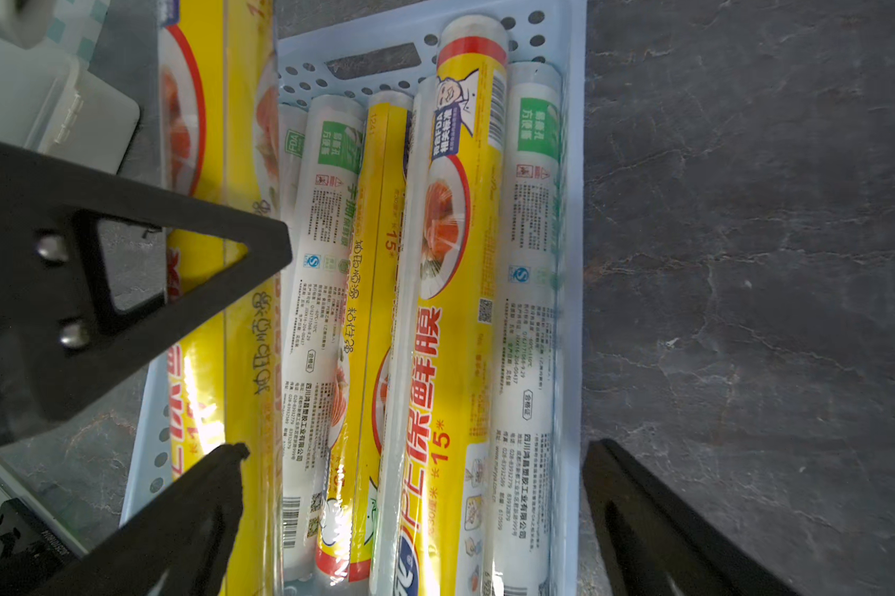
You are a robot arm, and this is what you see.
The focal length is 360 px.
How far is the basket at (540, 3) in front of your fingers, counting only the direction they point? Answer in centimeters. 15.9 cm
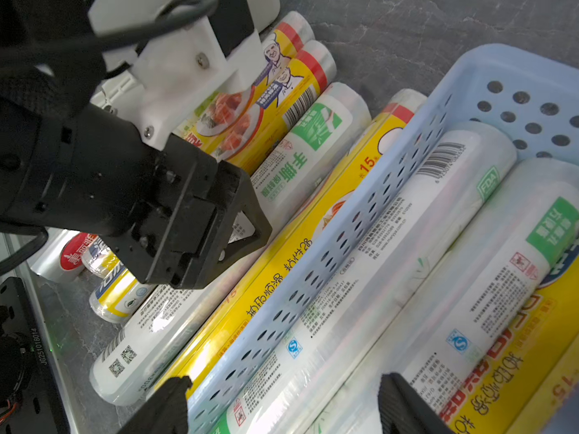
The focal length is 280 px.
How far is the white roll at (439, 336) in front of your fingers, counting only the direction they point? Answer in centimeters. 5.9 cm
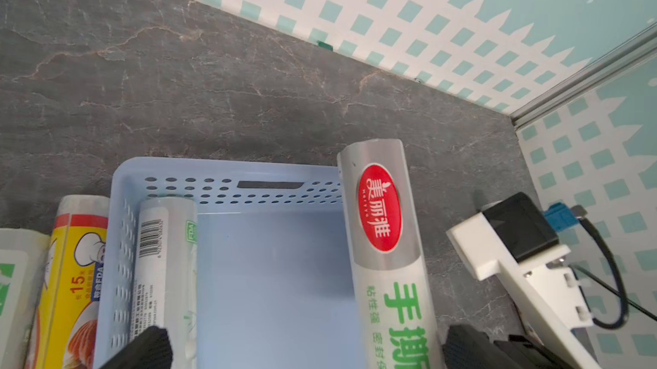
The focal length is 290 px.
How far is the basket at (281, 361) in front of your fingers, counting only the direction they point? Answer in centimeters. 11.2 cm
